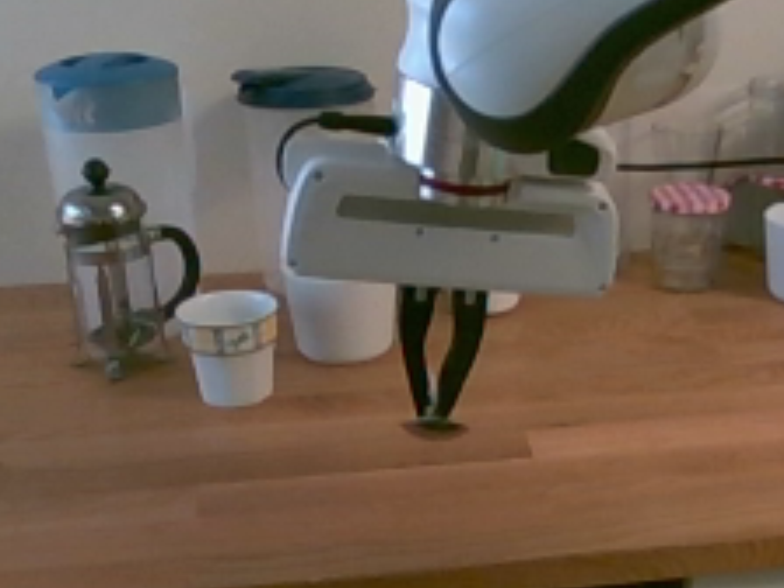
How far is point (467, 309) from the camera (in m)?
0.858
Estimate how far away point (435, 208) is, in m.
0.819
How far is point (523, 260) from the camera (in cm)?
84.1
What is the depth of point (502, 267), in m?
0.841
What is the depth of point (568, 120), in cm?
65.0
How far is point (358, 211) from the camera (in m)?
0.813
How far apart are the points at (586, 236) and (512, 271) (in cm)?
4.9
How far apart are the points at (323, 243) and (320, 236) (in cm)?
0.5
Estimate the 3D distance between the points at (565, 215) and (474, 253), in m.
0.059
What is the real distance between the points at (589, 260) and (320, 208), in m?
0.164
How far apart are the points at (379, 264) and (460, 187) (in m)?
0.069
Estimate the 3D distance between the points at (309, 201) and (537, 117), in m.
0.204
